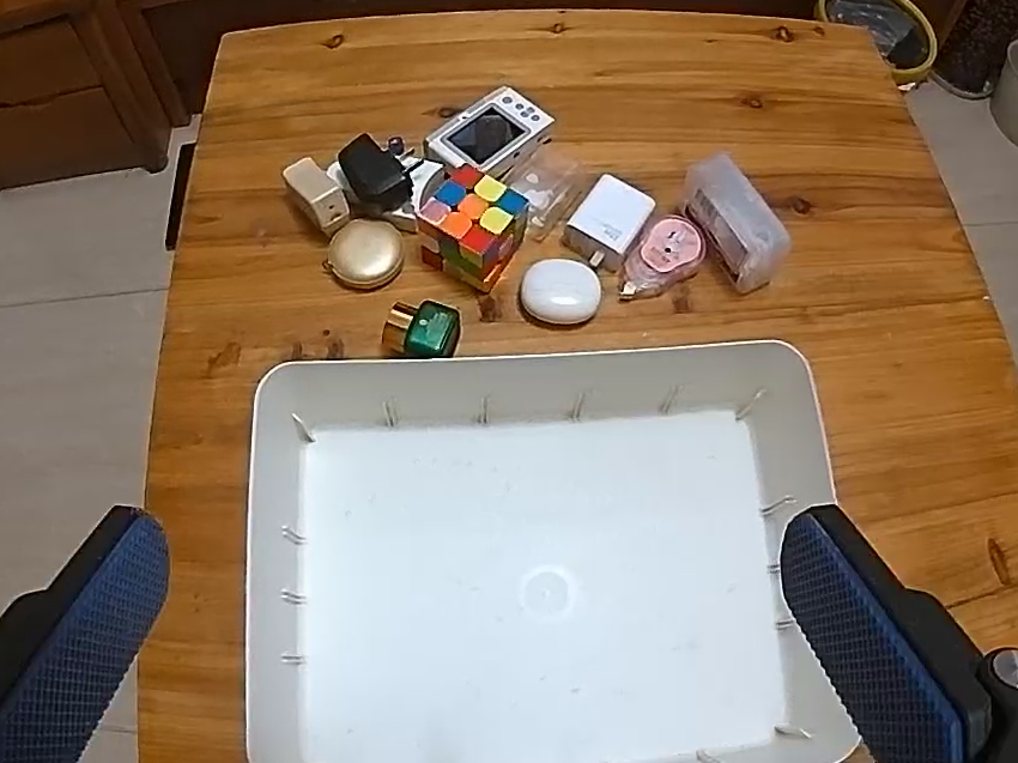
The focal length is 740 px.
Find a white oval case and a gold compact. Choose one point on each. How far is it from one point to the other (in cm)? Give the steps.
White oval case: pixel (559, 290), depth ≈ 47.4 cm
Gold compact: pixel (362, 254), depth ≈ 49.1 cm
Offset in the image plane ≈ 13.3 cm
Depth offset = 49.1 - 47.4 = 1.7 cm
Straight-line distance = sqrt(offset in the image plane^2 + depth offset^2) = sqrt(13.3^2 + 1.7^2) = 13.4 cm
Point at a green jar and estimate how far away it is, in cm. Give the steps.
Position in the image: (422, 329)
Edges: (382, 329), (460, 329)
Size in the image = 460 - 382 = 78 px
Real size ≈ 4.8 cm
Depth = focal length * real size / size in the image = 740 * 4.8 / 78 = 45.5 cm
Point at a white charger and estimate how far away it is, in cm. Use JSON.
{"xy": [607, 218], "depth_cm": 49.3}
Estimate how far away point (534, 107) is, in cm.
54.5
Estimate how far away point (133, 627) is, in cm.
9.5
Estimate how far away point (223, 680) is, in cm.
37.5
